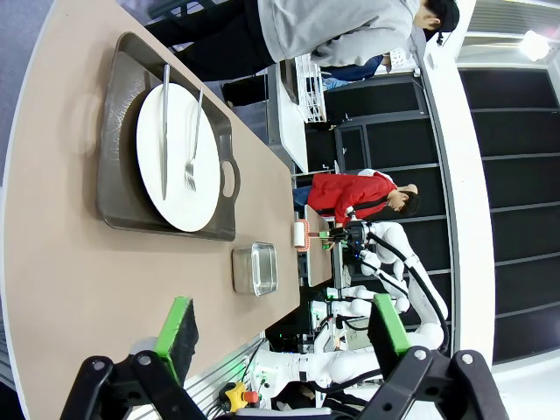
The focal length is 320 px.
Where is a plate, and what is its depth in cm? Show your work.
Position in the image: (179, 167)
Endpoints: (168, 102), (191, 231)
Size in the image = sqrt((191 - 168)^2 + (231 - 102)^2) = 131 px
Physical size: about 22.0 cm
Distance = focal length * physical size / size in the image = 320 * 22.0 / 131 = 53.7 cm
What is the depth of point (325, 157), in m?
4.748
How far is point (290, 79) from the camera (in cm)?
160.8
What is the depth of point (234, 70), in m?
1.210
